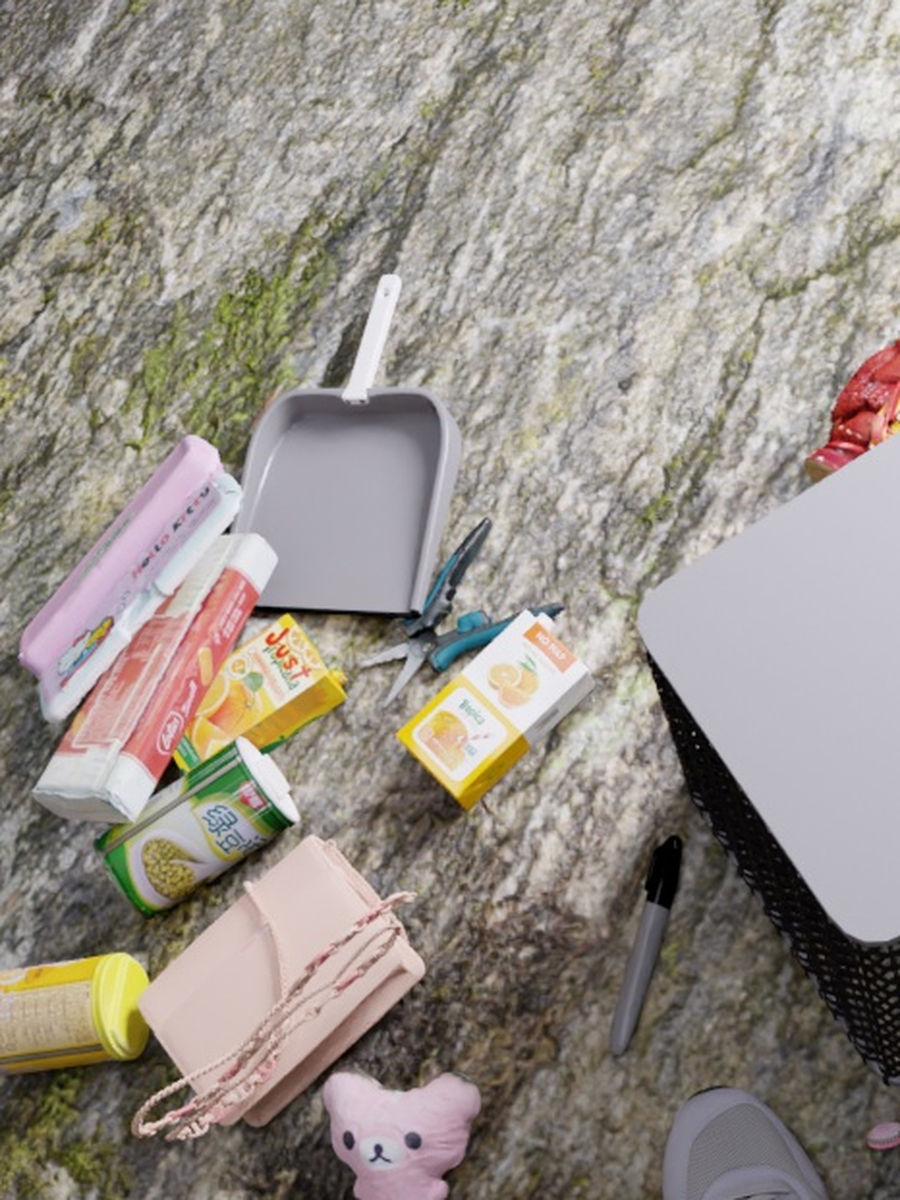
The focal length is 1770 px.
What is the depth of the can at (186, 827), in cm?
115.2
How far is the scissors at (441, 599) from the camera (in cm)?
119.2
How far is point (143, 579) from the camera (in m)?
1.187
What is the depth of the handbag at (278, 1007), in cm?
103.8
